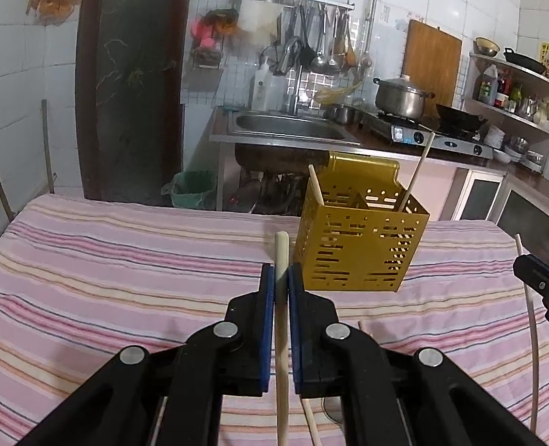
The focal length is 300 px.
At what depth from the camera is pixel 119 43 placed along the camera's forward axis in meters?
1.22

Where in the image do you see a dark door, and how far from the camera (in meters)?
(131, 55), 1.264 meters

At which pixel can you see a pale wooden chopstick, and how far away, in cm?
[281,375], 11.2 cm

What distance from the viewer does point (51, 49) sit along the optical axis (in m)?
1.11

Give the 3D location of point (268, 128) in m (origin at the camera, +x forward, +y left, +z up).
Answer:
(1.156, 0.024, 0.375)

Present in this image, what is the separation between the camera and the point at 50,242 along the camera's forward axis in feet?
1.20

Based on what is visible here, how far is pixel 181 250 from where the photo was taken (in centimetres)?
42.1

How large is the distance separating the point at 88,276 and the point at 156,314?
0.11 meters

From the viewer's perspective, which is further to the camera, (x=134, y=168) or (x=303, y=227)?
(x=134, y=168)

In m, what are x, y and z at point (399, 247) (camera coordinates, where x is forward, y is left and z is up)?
(0.368, -0.162, -0.035)

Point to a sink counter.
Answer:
(290, 128)

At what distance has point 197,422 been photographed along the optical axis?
4.7cm

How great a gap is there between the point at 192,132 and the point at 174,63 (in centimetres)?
39.0

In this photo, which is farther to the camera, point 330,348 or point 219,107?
point 219,107

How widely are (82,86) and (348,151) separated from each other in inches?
57.02

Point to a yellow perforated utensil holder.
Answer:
(360, 252)

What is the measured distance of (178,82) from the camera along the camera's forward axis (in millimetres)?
1383

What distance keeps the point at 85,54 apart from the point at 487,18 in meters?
2.59

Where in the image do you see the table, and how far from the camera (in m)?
(86,278), 0.331 m

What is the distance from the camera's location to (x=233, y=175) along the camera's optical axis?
1297 millimetres

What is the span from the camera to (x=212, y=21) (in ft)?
3.87

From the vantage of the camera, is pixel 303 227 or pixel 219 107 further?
pixel 219 107
